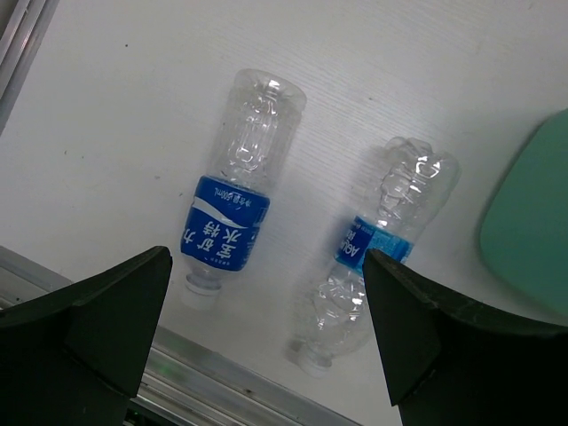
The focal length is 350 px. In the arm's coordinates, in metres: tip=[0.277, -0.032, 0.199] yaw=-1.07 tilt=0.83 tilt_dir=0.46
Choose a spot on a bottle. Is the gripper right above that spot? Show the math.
Bottle: pixel (264, 106)
Going straight down, the gripper lands at: (266, 222)
Error right in the picture ≈ -0.001 m
Error up in the picture ≈ 0.110 m
Picture right, in the arm's axes = (cos(yaw), sin(yaw)) = (cos(-1.07), sin(-1.07)) = (0.480, -0.877)
Picture up, in the arm's axes = (-sin(yaw), cos(yaw)) = (0.877, 0.480)
Move = error right * picture right + error up * picture up = -0.001 * (0.480, -0.877) + 0.110 * (0.877, 0.480) = (0.096, 0.054) m
Goal = tip + move = (0.277, -0.032) + (0.096, 0.054) = (0.373, 0.022) m
Length of the move = sqrt(0.096^2 + 0.054^2) = 0.110 m
Lined up (within 0.02 m)? 0.110 >= 0.02, so no
